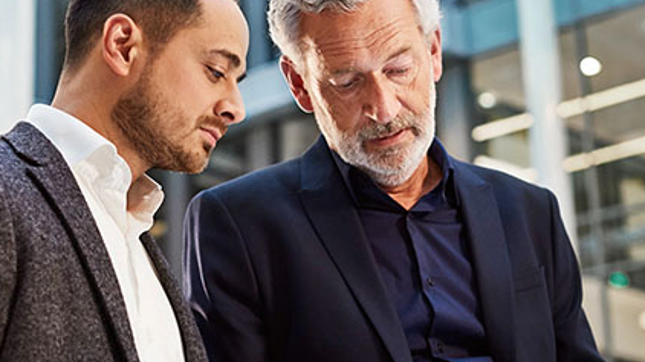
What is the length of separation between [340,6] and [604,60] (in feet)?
37.2

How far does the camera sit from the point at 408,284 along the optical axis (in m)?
2.46

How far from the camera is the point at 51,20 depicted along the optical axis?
608 inches

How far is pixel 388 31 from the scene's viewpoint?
2505 mm

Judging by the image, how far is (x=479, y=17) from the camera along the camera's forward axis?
14.2 meters

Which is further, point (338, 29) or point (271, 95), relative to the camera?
point (271, 95)

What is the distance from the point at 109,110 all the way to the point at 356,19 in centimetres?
62

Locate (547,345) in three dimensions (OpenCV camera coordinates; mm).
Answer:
(400, 293, 2474)

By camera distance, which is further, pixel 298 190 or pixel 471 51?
pixel 471 51

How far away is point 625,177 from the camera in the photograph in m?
13.4

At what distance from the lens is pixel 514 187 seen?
2.65 m

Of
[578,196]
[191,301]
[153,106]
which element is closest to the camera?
[153,106]

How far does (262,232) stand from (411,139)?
12.5 inches

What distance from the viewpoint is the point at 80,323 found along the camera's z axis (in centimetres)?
176

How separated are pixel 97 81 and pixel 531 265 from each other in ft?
2.97

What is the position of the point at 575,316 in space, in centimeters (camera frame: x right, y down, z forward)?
(47, 25, 260)

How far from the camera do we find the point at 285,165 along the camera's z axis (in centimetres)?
268

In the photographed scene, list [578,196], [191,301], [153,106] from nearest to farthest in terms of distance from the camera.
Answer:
[153,106]
[191,301]
[578,196]

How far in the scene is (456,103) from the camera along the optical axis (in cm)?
1410

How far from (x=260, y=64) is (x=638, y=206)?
4.45m

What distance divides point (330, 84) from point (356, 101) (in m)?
0.06

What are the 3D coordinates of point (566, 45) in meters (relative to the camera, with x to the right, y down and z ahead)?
(2.38, -1.33, 13.70)

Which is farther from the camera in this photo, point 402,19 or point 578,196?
point 578,196
